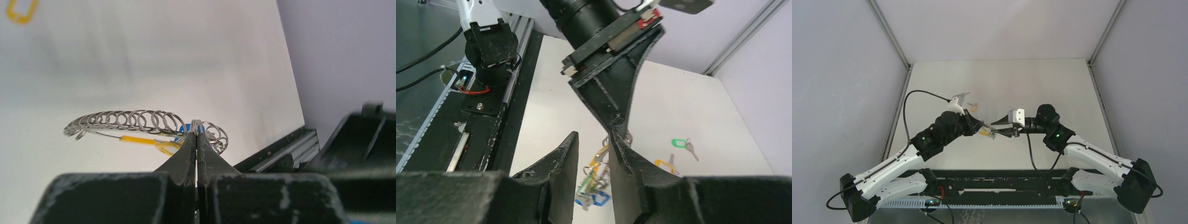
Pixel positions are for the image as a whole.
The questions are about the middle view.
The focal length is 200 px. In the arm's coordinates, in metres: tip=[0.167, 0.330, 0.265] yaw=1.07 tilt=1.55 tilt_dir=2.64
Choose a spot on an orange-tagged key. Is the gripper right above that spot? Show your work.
Orange-tagged key: pixel (668, 165)
Spot straight below the gripper: (554, 211)
Offset right in the image ≈ 0.258 m
Offset up in the image ≈ 0.115 m
Image right, in the arm's axes = (cos(yaw), sin(yaw)) = (cos(1.07), sin(1.07)) = (0.480, 0.877)
Image up, in the arm's axes = (-sin(yaw), cos(yaw)) = (-0.877, 0.480)
Move = offset right × image right + offset up × image up = 0.258 × (0.480, 0.877) + 0.115 × (-0.877, 0.480) = (0.023, 0.281) m
Target = tip + move = (0.167, 0.330) + (0.023, 0.281) = (0.190, 0.611) m
Distance to move = √(0.023² + 0.281²) = 0.282 m
Lined up (within 0.02 m)? 0.282 ≥ 0.02, so no
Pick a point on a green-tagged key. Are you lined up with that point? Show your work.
Green-tagged key: pixel (678, 142)
Spot straight below the gripper: (554, 211)
Offset right in the image ≈ 0.306 m
Offset up in the image ≈ 0.185 m
Image right, in the arm's axes = (cos(yaw), sin(yaw)) = (cos(1.07), sin(1.07)) = (0.480, 0.877)
Image up, in the arm's axes = (-sin(yaw), cos(yaw)) = (-0.877, 0.480)
Move = offset right × image right + offset up × image up = 0.306 × (0.480, 0.877) + 0.185 × (-0.877, 0.480) = (-0.015, 0.357) m
Target = tip + move = (0.167, 0.330) + (-0.015, 0.357) = (0.152, 0.687) m
Distance to move = √((-0.015)² + 0.357²) = 0.357 m
Lined up (within 0.02 m)? 0.357 ≥ 0.02, so no
